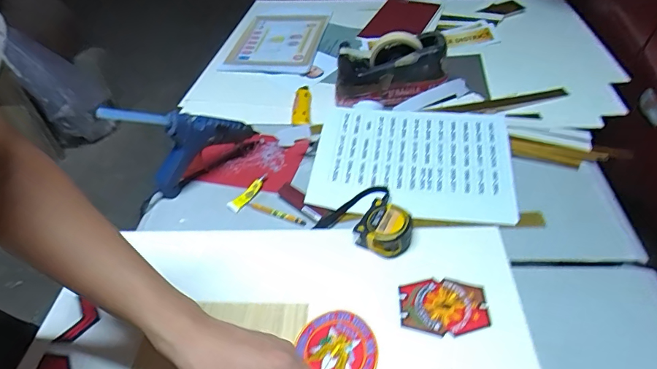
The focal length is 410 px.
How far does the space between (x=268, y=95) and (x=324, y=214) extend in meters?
0.356

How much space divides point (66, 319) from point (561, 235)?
2.542 ft

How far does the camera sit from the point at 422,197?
612 millimetres

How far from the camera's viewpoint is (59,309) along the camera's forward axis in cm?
58.5

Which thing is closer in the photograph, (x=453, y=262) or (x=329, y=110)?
(x=453, y=262)

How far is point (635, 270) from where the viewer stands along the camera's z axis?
0.498 m

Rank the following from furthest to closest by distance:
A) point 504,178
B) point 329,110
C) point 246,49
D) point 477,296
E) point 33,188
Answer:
point 246,49 → point 329,110 → point 504,178 → point 477,296 → point 33,188

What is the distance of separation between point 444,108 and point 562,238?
29.4cm

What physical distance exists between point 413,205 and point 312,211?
148 mm

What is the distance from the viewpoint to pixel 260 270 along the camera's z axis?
2.030 ft

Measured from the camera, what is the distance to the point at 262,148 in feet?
2.410

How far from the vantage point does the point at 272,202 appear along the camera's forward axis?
0.640m

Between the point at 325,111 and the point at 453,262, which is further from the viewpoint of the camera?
the point at 325,111

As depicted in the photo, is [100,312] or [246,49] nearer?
[100,312]

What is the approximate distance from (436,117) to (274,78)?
370 mm

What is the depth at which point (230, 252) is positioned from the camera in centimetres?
62.1

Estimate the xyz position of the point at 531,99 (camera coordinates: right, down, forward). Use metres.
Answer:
(0.364, -0.153, 0.744)

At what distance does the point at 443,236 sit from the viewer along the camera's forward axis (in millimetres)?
572

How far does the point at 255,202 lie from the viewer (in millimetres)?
643

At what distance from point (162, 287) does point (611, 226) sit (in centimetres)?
64.7

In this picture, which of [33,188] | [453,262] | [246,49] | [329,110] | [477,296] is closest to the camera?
[33,188]

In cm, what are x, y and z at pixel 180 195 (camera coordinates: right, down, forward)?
(-23.8, 1.8, 66.6)

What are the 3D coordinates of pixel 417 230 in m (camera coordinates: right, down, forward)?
(0.123, 0.064, 0.576)
